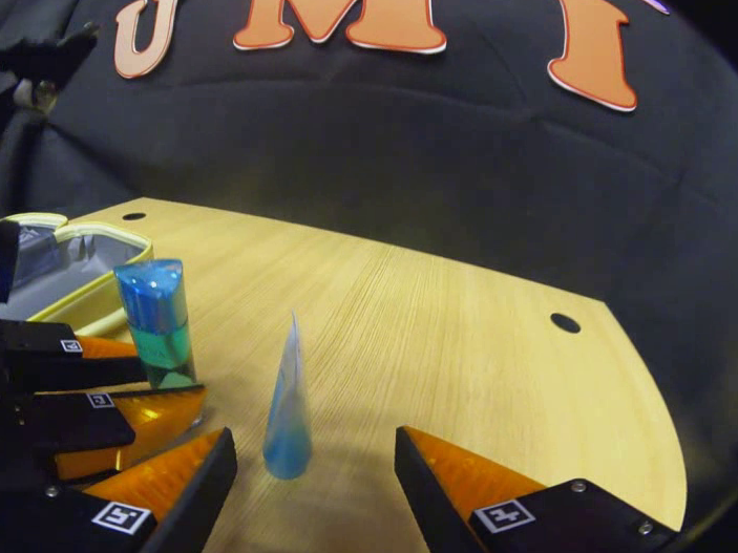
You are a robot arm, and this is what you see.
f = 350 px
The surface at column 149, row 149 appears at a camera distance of 23 in.
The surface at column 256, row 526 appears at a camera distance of 6 in.
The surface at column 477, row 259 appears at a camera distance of 22 in.
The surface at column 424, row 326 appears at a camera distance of 15 in.
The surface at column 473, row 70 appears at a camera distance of 15 in.
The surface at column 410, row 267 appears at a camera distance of 21 in.
